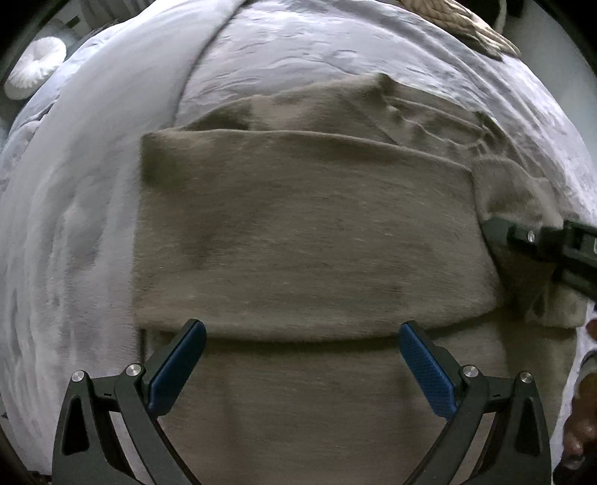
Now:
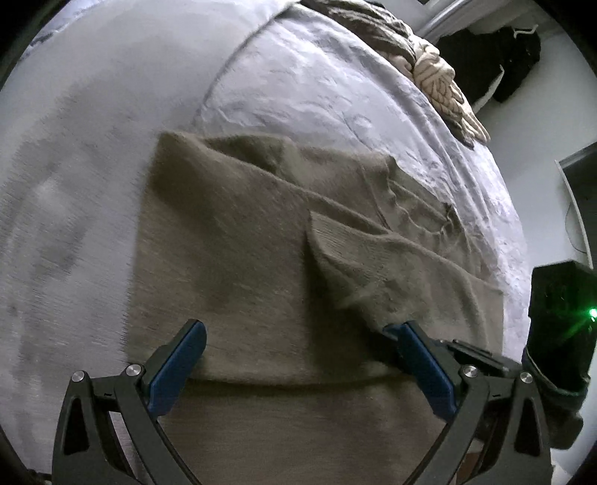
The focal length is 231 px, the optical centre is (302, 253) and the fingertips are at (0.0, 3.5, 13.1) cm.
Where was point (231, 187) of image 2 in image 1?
[196, 154]
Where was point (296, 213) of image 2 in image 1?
[266, 155]
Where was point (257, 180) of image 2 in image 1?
[222, 139]
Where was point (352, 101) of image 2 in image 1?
[331, 41]
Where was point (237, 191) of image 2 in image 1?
[202, 155]
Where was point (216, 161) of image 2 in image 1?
[181, 138]
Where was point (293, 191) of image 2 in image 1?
[261, 136]
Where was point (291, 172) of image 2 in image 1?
[263, 121]
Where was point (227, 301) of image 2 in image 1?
[207, 256]
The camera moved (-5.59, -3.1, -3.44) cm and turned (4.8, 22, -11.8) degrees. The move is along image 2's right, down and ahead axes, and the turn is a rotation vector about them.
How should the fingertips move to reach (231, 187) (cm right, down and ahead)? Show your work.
Match in image 1: (196, 154)
Lens distortion: too large to triangulate
Depth ≈ 13.5 cm
Right of the camera ≈ -4.5 cm
Down from the camera ≈ -4.1 cm
From the fingertips = (right, down, depth) - fingertips = (-4.5, -4.1, 13.5) - (0.0, 3.5, 13.1) = (-4.5, -7.6, 0.4) cm
Between the fingers? no
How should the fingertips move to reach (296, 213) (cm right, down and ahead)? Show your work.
Match in image 1: (266, 155)
Lens distortion: small
With the camera's turn undone = (266, 155) rotated by (-4.8, -22, 11.8) degrees = (190, 151)
Parallax in x = 190 - 296 = -106 px
Pixels from centre = 190 - 302 = -112 px
Depth = (focal length × move right - pixels from centre × move ahead) / parallax = (231 × (-5.59) - (-112) × (-3.44)) / (-106) = (-1291.29 - 385.28) / (-106) = -1676.57 / (-106) = 15.8 cm
Right of the camera = (x - centre x) × depth / focal length = (296 - 302) × 15.8 / 231 = -0.4 cm
Down from the camera = (y - centre y) × depth / focal length = (213 - 253) × 15.8 / 231 = -2.7 cm
From the fingertips = (right, down, depth) - fingertips = (-0.4, -2.7, 15.8) - (0.0, 3.5, 13.1) = (-0.4, -6.2, 2.7) cm
Between the fingers? no
